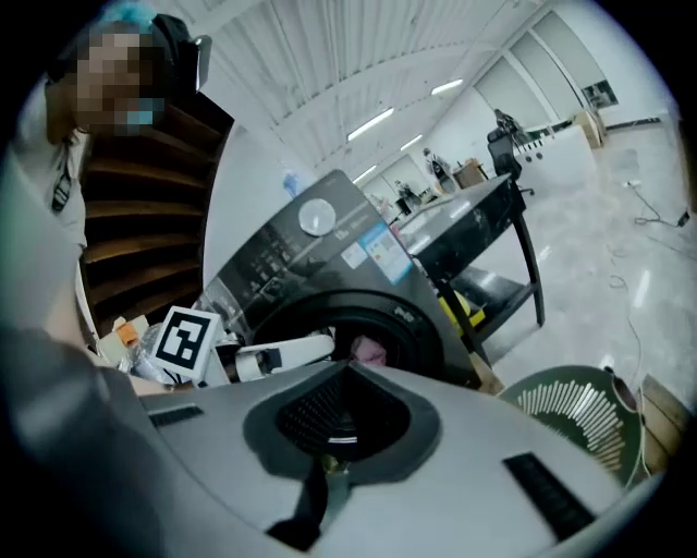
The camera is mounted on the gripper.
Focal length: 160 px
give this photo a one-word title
laundry
hey which is further back, the dark washing machine at pixel <328, 256> or the pink garment at pixel <369, 352>
the pink garment
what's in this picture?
a fisheye view from a gripper facing a dark front-loading washing machine with something pink in its opening, in a bright room with a green basket off to the side.
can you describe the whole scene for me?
a wide fisheye camera looks over a grey gripper towards a dark washing machine with a pink cloth in its round opening. a green basket sits to the right, and a person with a blurred face is at the upper left near some brown shelves or steps. behind it all is a bright white room with a dark table, an office chair and long ceiling lights.
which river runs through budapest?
the danube
Compare the depth of pixel <420, 331> and pixel <396, 164>; which is closer to the camera?
pixel <420, 331>
Find the real distance, not the image one, between the dark washing machine at pixel <328, 256> and the pink garment at pixel <369, 352>. (in cm)
around 36.7 cm
